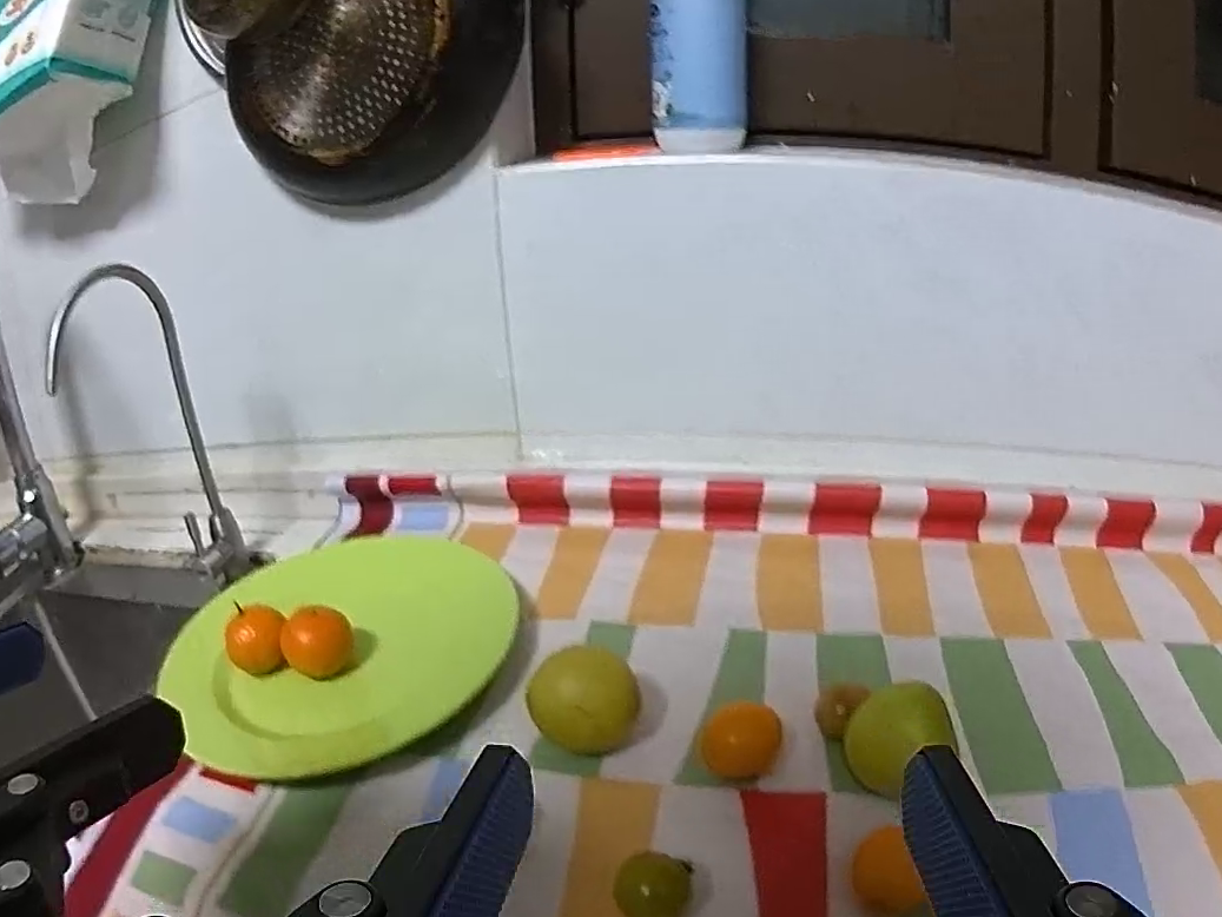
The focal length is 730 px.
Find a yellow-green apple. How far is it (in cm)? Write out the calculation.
Location: (583, 697)
Edge pixels: (532, 673), (636, 724)
Size in the image = sqrt((636 - 532)**2 + (724 - 673)**2) = 116 px
Physical size ~ 5.0 cm
Depth = focal length * physical size / size in the image = 730 * 5.0 / 116 = 31.5 cm
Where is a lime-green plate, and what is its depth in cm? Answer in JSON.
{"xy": [436, 635], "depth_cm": 38.1}
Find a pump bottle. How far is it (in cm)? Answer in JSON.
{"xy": [698, 34], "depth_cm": 35.2}
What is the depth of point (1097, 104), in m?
0.390
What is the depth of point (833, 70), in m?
0.408
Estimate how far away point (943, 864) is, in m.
0.094
